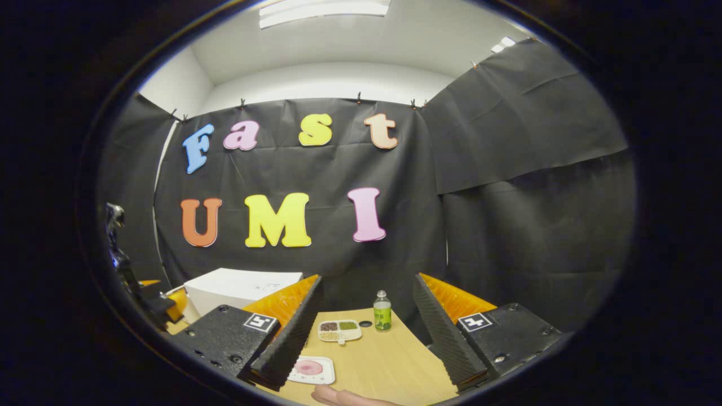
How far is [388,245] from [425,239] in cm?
21.1

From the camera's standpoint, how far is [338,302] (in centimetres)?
80.8

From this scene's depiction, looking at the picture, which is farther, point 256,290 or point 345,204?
point 345,204

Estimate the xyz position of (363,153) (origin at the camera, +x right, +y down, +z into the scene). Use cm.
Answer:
(0.9, -32.6, 93.8)

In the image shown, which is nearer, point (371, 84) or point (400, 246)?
point (400, 246)

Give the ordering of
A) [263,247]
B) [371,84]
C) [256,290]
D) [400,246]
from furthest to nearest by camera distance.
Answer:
[371,84] → [400,246] → [263,247] → [256,290]

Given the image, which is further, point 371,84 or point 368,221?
point 371,84

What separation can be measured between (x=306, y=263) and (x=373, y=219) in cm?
41.8

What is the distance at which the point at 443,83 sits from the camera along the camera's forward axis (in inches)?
45.32

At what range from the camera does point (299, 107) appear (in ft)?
2.928

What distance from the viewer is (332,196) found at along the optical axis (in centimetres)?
88.8

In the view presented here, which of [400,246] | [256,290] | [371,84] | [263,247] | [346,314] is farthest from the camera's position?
[371,84]

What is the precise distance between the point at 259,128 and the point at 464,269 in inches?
56.04

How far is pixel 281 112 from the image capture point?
86.6cm

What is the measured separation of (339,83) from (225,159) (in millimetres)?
969

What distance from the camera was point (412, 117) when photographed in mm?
1038

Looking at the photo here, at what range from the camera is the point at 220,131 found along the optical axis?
755 millimetres

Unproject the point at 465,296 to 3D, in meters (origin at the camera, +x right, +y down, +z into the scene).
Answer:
(0.070, 0.069, 0.094)

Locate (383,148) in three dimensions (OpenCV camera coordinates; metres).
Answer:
(0.121, -0.374, 0.970)

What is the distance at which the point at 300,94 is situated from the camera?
0.933 m

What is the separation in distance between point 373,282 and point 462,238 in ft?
1.736

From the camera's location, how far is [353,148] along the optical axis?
3.068 feet

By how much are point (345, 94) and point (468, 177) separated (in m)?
0.971
